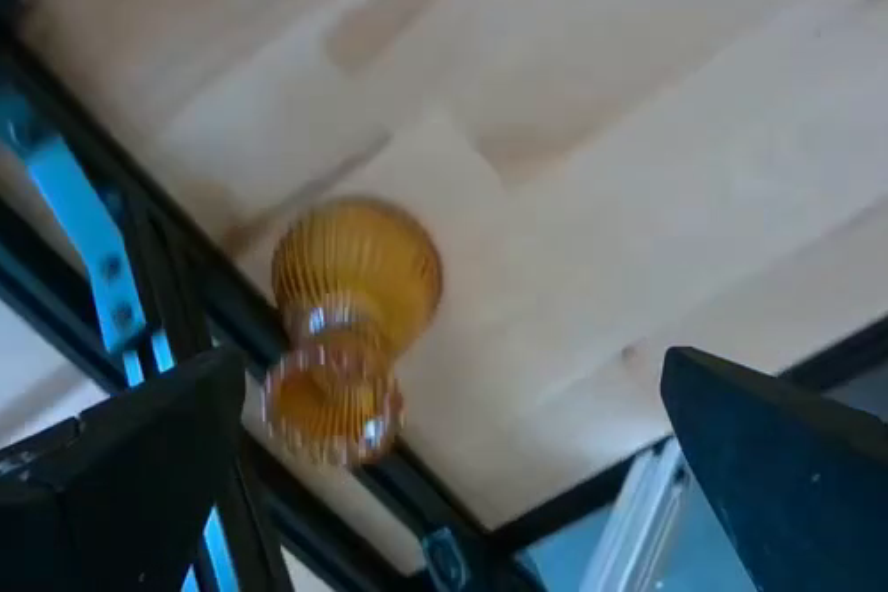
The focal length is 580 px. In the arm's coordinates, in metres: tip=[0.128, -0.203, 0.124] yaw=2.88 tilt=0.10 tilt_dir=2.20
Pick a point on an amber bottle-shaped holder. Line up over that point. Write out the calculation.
Amber bottle-shaped holder: at (356, 264)
Spot straight below the gripper: (398, 191)
Offset right in the picture ≈ -0.018 m
Offset up in the picture ≈ -0.022 m
Picture right, in the arm's axes = (cos(yaw), sin(yaw)) = (cos(2.88), sin(2.88)) = (-0.966, 0.259)
Picture up, in the arm's axes = (-sin(yaw), cos(yaw)) = (-0.259, -0.966)
Move = offset right * picture right + offset up * picture up = -0.018 * (-0.966, 0.259) + (-0.022) * (-0.259, -0.966) = (0.023, 0.017) m
New position = tip + move = (0.128, -0.203) + (0.023, 0.017) = (0.151, -0.186) m
Length of the move = sqrt(0.023^2 + 0.017^2) = 0.029 m
Lined up to begin with (within 0.02 m)? 0.029 >= 0.02, so no
